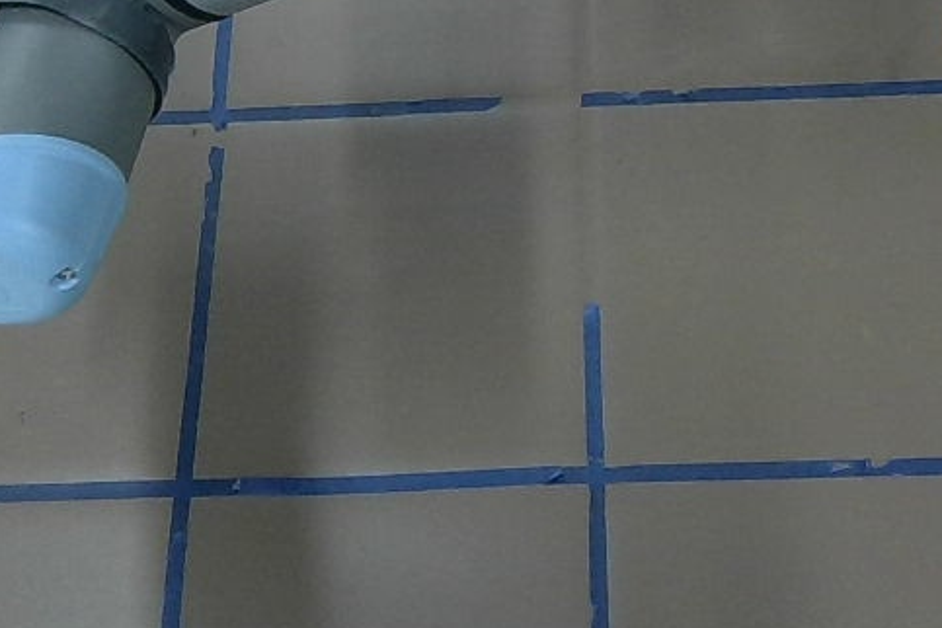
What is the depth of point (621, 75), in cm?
89.5
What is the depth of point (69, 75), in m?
0.50
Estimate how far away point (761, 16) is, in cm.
90.1
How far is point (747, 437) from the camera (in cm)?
79.1
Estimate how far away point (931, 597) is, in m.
0.75
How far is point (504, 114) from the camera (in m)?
0.88
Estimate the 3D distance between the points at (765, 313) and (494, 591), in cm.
22.6
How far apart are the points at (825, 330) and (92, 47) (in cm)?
47.2
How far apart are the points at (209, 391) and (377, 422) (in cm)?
10.6
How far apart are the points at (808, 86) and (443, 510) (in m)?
0.35
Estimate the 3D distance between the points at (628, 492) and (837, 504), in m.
0.12
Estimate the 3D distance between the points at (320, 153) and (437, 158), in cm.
7.6
